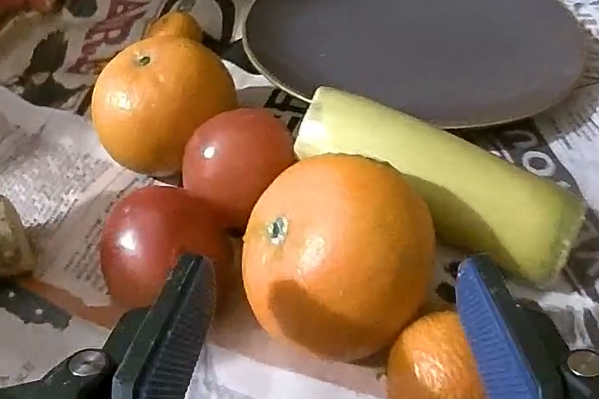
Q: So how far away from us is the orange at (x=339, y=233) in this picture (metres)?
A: About 0.132 metres
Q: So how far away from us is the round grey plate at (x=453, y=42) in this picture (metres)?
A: About 0.282 metres
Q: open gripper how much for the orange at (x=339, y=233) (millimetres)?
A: About 57 millimetres
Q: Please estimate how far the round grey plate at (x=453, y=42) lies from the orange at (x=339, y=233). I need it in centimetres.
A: About 18.4 centimetres
